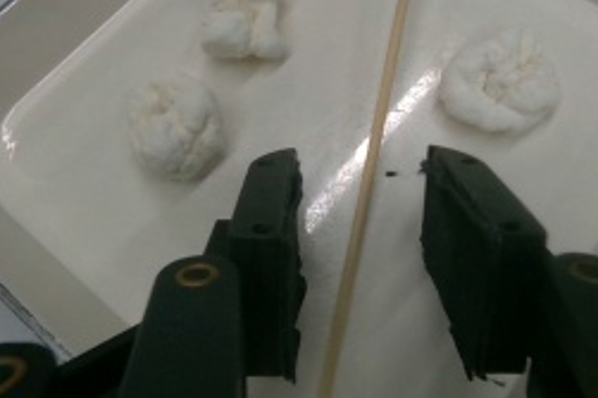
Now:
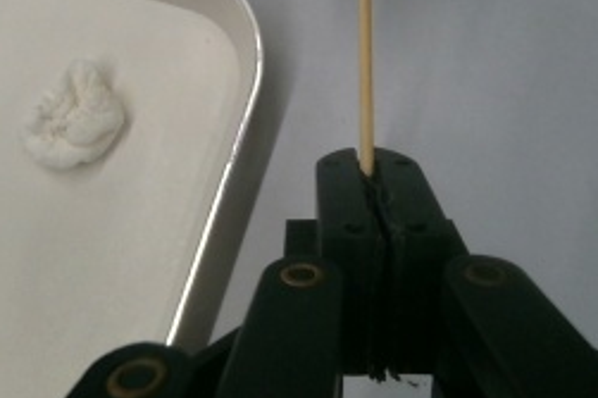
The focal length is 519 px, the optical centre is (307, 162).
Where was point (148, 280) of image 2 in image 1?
hidden
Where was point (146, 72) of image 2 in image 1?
[578, 68]
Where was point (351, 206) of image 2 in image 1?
on the gripper
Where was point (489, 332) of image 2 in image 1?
on the gripper
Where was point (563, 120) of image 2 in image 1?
out of view
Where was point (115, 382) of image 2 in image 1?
on the gripper
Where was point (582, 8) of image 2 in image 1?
out of view
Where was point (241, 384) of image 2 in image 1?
on the gripper
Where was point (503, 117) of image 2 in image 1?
out of view
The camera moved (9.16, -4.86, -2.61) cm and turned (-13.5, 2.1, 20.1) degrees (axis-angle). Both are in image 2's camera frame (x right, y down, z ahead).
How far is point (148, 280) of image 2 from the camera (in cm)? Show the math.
Same point in image 1: hidden, so can't triangulate
Depth ≈ 13.9 cm
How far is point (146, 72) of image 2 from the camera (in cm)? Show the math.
Same point in image 1: (578, 68)
Lens distortion: small
Without the rotation = (578, 68) rotated by (13.5, -2.1, -20.1) degrees = (505, -156)
Parallax in x = 505 - 146 = 359 px
Pixels from centre = 505 - 307 = 198 px
Depth = (focal length * move right - pixels from centre * move ahead) / parallax = (519 * 9.16 - 198 * (-2.61)) / 359 = (4754.04 - (-516.78)) / 359 = 5270.82 / 359 = 14.7 cm
